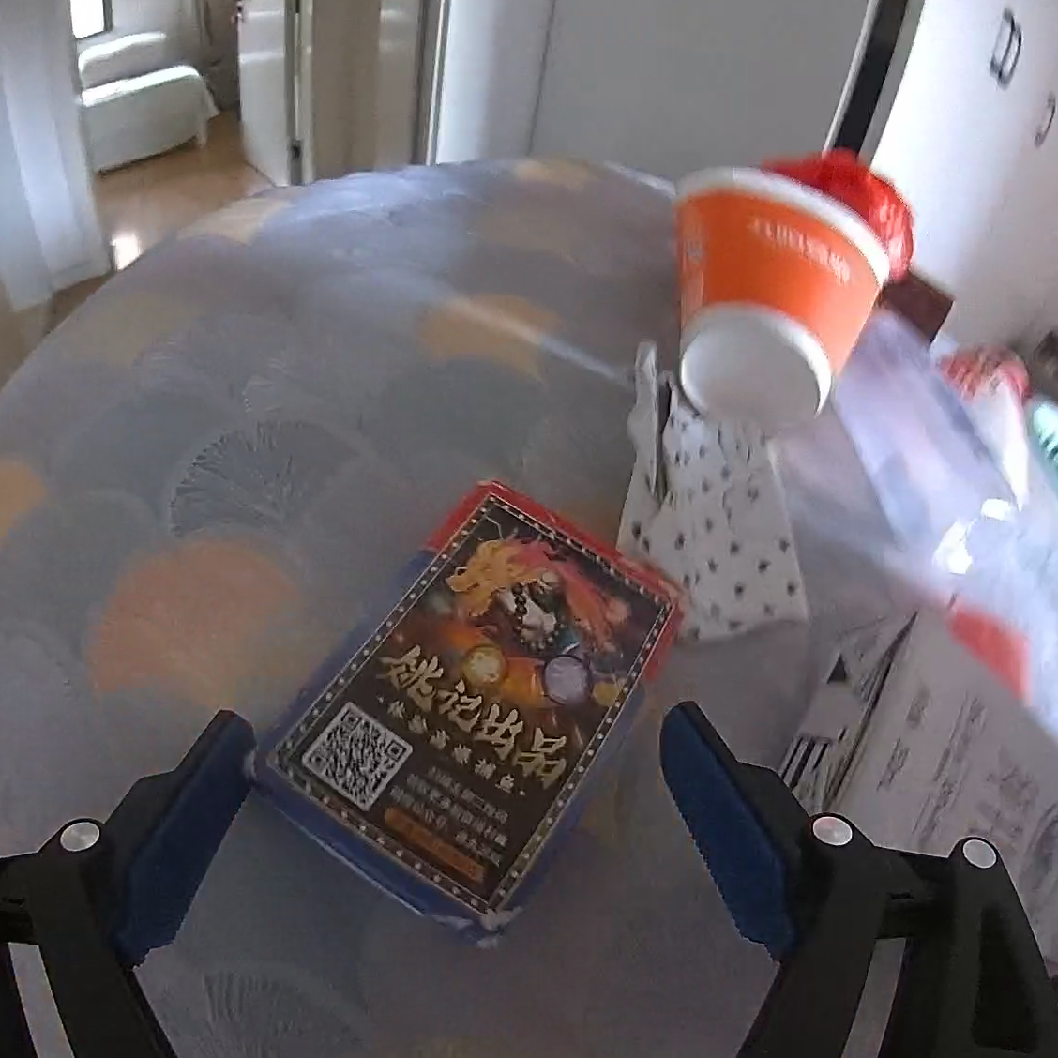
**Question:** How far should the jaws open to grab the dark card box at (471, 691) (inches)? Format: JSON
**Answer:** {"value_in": 2.1}

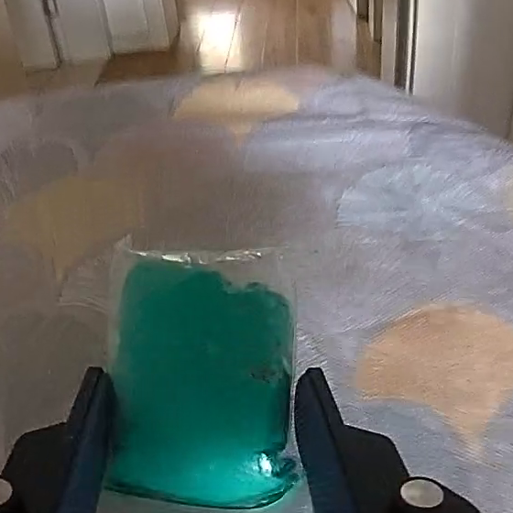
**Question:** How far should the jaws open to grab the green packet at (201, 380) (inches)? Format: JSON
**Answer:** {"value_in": 1.5}

